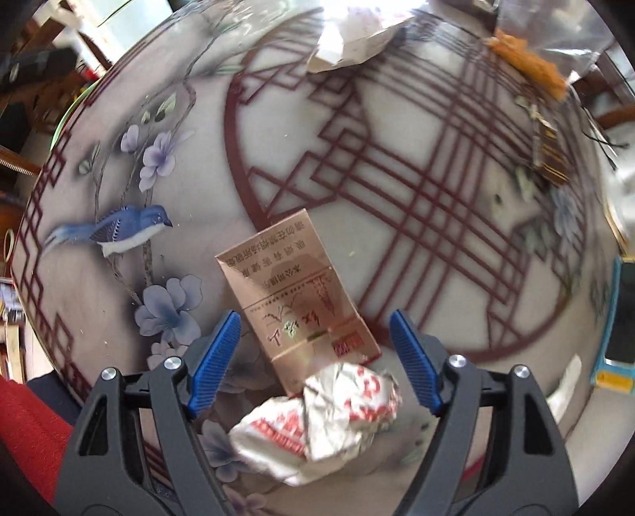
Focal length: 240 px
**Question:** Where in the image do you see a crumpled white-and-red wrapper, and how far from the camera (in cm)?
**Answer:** (322,413), 8.9 centimetres

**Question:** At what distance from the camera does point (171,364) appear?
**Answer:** Roughly 6.8 centimetres.

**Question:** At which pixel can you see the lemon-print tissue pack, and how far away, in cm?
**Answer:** Lemon-print tissue pack not visible.

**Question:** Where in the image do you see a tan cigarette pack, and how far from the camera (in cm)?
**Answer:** (298,293), 12.5 centimetres

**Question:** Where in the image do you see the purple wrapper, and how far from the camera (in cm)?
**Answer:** No purple wrapper in this image.

